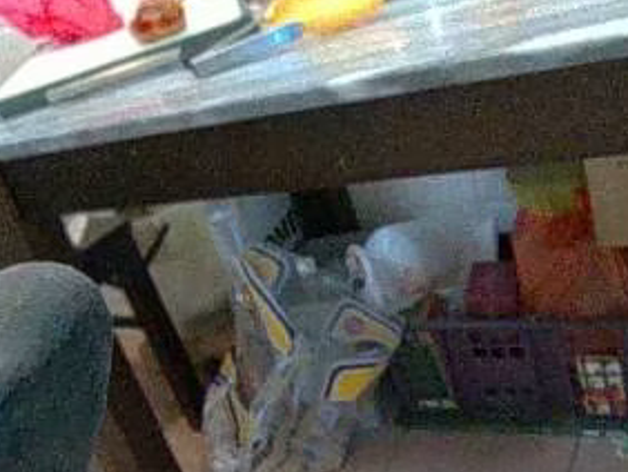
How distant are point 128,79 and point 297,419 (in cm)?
59.3

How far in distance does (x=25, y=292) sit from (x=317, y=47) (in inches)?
28.31

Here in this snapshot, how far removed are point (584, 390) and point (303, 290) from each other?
1.403ft

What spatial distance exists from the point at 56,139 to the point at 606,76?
1.568ft

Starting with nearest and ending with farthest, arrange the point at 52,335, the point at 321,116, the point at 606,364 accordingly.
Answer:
the point at 52,335, the point at 321,116, the point at 606,364

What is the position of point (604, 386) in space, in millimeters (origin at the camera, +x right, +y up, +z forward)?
(408, -211, 1254)

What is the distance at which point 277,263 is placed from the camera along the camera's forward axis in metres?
1.33

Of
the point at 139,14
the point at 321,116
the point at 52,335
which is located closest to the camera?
the point at 52,335

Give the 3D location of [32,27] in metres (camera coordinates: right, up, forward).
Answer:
(-0.342, 0.253, 1.130)

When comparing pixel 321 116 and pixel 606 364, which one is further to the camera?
pixel 606 364

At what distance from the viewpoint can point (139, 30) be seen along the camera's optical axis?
95.2cm

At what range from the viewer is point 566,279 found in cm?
122.9

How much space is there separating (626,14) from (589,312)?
0.72m

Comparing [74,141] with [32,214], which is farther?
[32,214]

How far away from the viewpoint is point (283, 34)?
829 mm

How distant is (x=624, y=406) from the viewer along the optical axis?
1257mm

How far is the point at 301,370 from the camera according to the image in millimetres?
1257

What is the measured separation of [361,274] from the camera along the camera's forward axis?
1349 millimetres

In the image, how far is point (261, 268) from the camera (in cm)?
132.1

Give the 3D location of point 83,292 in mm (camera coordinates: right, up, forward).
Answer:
(-24, -6, 97)

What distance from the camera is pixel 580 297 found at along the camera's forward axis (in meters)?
1.23

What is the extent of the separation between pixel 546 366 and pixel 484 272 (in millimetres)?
160
